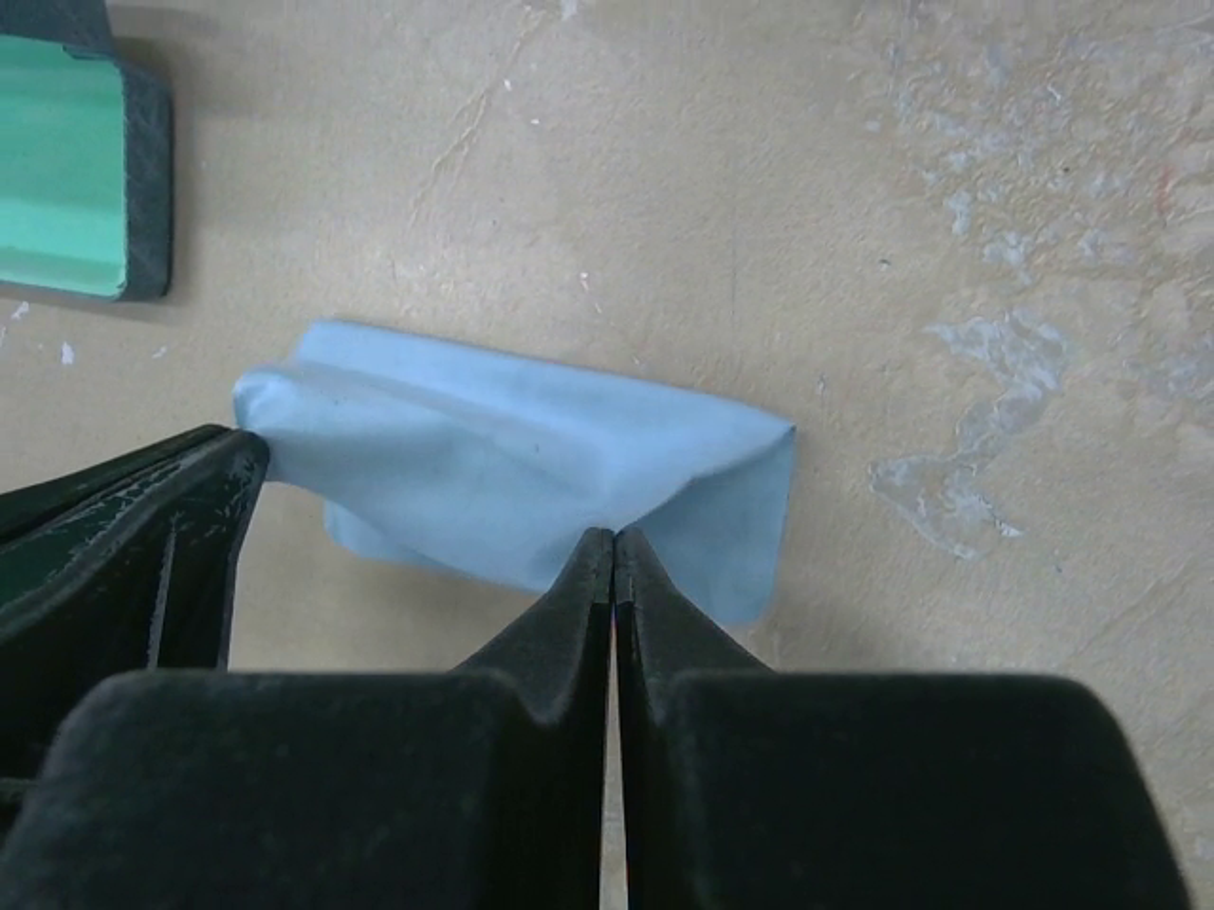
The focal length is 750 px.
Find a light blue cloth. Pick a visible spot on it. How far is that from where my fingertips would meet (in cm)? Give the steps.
Where the fingertips would meet: at (613, 544), depth: about 15.0 cm
Light blue cloth: at (465, 459), depth: about 18.7 cm
Forward = object depth - fingertip depth = 18.7 - 15.0 = 3.7 cm
Right of the fingertips: about -3.7 cm
Down from the fingertips: about -1.7 cm
Distance = sqrt(forward^2 + right^2 + down^2) = sqrt(3.7^2 + (-3.7)^2 + (-1.7)^2) = 5.5 cm
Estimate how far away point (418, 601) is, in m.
0.226
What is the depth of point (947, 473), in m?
0.182
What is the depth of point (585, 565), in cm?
12.1
